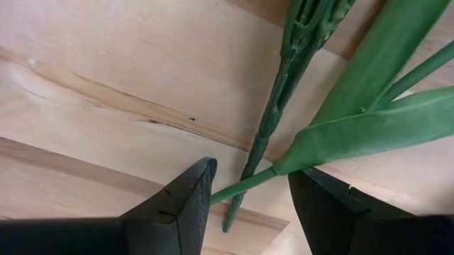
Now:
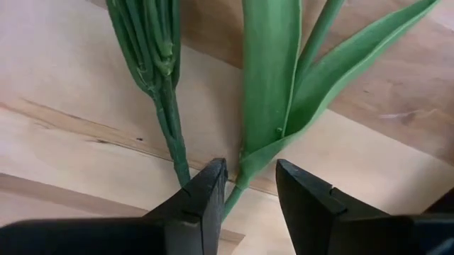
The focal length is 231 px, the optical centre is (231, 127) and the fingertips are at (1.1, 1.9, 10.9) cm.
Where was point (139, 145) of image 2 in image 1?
[191, 125]
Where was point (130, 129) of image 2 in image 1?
[183, 107]
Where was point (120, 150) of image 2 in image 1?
[169, 130]
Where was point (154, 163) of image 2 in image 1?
[205, 144]
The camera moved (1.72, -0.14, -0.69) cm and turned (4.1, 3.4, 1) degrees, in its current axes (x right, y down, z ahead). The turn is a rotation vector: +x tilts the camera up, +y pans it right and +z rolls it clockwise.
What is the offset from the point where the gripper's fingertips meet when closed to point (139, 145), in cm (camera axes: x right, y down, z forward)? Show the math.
Same point in image 1: (191, 125)
Lens distortion: small
Without the rotation = (191, 125) rotated by (-4.1, -3.4, -1) degrees = (177, 142)
Shift in x = 177 - 139 = 38 px
Pixels from centre = 177 - 231 = -54 px
Depth = (focal length * move right - pixels from centre * move ahead) / shift = (231 * 1.72 - (-54) * (-0.69)) / 38 = (397.32 - 37.26) / 38 = 360.06 / 38 = 9.5 cm
Right of the camera = (x - centre x) * depth / focal length = (139 - 231) * 9.5 / 231 = -3.8 cm
Down from the camera = (y - centre y) * depth / focal length = (145 - 127) * 9.5 / 231 = 0.7 cm
Offset = (right, down, depth) - fingertips = (-3.8, 0.7, 9.5) - (1.1, 1.9, 10.9) = (-4.9, -1.2, -1.4) cm
Between the fingers? maybe
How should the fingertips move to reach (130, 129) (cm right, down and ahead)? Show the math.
Same point in image 1: (183, 107)
Lens distortion: small
Without the rotation = (183, 107) rotated by (-4.1, -3.4, -1) degrees = (168, 124)
Shift in x = 168 - 130 = 38 px
Pixels from centre = 168 - 231 = -63 px
Depth = (focal length * move right - pixels from centre * move ahead) / shift = (231 * 1.72 - (-63) * (-0.69)) / 38 = (397.32 - 43.47) / 38 = 353.85 / 38 = 9.3 cm
Right of the camera = (x - centre x) * depth / focal length = (130 - 231) * 9.3 / 231 = -4.1 cm
Down from the camera = (y - centre y) * depth / focal length = (129 - 127) * 9.3 / 231 = 0.1 cm
Offset = (right, down, depth) - fingertips = (-4.1, 0.1, 9.3) - (1.1, 1.9, 10.9) = (-5.2, -1.8, -1.6) cm
Between the fingers? no
